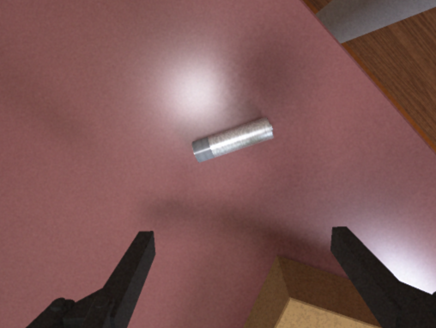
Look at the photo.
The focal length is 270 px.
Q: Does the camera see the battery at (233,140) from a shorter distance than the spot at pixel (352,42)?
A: Yep
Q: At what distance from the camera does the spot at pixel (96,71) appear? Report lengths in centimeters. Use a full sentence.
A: The camera is separated from the spot at pixel (96,71) by 17.1 centimeters.
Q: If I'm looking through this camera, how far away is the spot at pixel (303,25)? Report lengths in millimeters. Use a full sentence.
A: The spot at pixel (303,25) appears at a camera distance of 159 millimeters.
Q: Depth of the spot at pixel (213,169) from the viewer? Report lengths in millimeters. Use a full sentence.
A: The spot at pixel (213,169) sits 186 millimeters from the camera.
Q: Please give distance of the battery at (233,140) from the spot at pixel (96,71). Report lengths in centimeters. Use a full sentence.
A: The battery at (233,140) and the spot at pixel (96,71) are 9.7 centimeters apart.
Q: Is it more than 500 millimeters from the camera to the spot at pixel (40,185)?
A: Nope
